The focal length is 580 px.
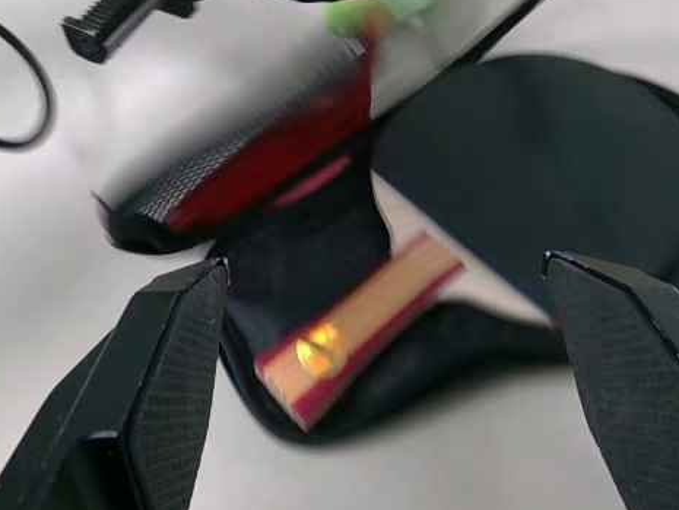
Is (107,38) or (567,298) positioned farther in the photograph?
(107,38)

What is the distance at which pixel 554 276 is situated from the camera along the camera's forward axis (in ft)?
0.351

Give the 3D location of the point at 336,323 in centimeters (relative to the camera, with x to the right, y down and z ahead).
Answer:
(-0.1, 2.8, 23.8)

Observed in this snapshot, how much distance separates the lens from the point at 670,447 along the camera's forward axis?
0.070 metres

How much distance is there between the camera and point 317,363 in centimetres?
22.9

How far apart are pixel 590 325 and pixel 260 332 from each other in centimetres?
17.2

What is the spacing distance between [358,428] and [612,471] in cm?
15.5

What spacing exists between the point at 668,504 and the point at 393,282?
0.585 ft

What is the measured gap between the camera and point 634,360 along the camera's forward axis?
0.078 metres

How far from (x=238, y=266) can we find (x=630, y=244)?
0.571 feet

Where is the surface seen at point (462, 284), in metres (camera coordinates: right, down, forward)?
(0.053, 0.012, 0.249)

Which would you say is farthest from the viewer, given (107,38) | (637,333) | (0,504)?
(107,38)

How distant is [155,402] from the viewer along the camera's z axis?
67mm

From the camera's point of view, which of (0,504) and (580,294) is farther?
(580,294)

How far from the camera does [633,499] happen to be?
80 millimetres

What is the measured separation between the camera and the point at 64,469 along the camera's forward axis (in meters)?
0.058

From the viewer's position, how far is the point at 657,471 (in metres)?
0.073
